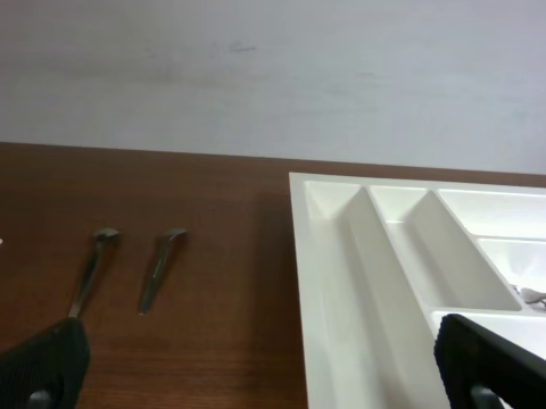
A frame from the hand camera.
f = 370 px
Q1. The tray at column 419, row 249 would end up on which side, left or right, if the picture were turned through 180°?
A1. left

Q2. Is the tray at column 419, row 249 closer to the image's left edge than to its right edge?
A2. no

